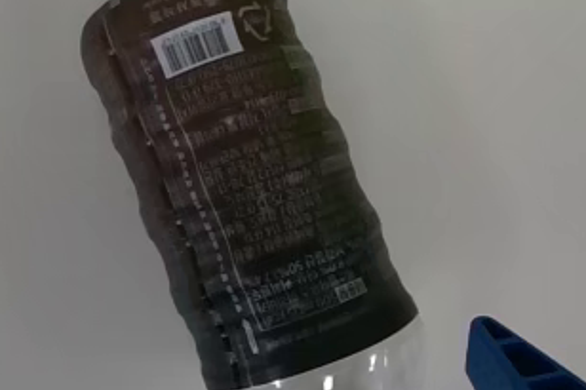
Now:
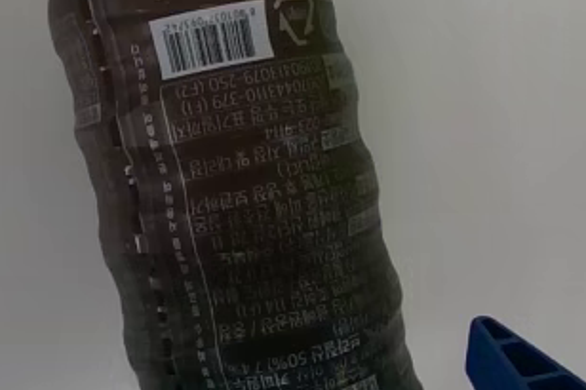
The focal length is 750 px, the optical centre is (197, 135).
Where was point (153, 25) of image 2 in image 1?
[153, 42]
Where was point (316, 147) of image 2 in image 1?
[286, 111]
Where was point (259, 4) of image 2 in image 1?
[227, 15]
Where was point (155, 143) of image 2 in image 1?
[167, 125]
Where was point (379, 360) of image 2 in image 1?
[363, 266]
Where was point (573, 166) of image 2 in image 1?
[527, 123]
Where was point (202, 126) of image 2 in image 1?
[198, 106]
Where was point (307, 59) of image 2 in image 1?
[269, 50]
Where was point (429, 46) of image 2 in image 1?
[387, 47]
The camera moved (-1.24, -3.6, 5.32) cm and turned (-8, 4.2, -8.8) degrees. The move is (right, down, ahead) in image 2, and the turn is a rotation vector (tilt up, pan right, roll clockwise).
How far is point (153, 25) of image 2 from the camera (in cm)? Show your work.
In image 1: (153, 42)
Lens distortion: small
Corrected for the turn = (153, 42) rotated by (8, -4.2, 8.8) degrees = (119, -78)
Shift in y = -78 - 25 = -103 px
Pixels from centre = -78 - 135 = -213 px
Depth = (focal length * move down - pixels from centre * move ahead) / shift = (750 * (-3.6) - (-213) * 5.32) / (-103) = (-2700 - (-1133.16)) / (-103) = -1566.84 / (-103) = 15.2 cm
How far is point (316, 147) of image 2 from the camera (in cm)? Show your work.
In image 1: (286, 111)
Lens distortion: small
Corrected for the turn = (286, 111) rotated by (8, -4.2, 8.8) degrees = (242, 16)
Shift in y = 16 - 147 = -131 px
Pixels from centre = 16 - 135 = -119 px
Depth = (focal length * move down - pixels from centre * move ahead) / shift = (750 * (-3.6) - (-119) * 5.32) / (-131) = (-2700 - (-633.08)) / (-131) = -2066.92 / (-131) = 15.8 cm
